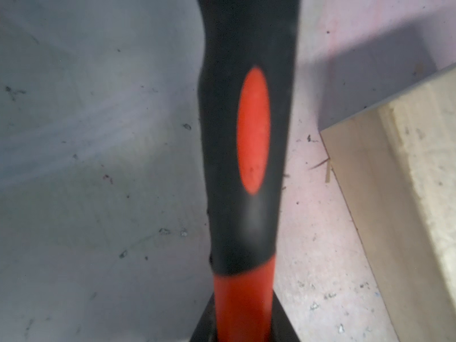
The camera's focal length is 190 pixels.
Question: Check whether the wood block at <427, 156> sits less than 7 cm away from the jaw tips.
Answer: No

